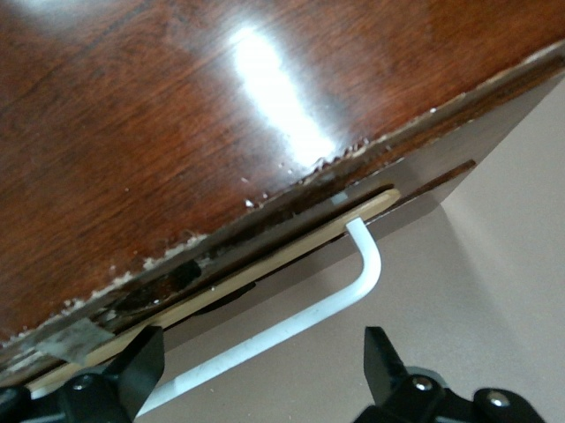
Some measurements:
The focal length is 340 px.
Question: Is the bar located at <241, 351> at a distance of less than 1cm from the tips of the gripper fingers? Return JSON.
Answer: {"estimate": false}

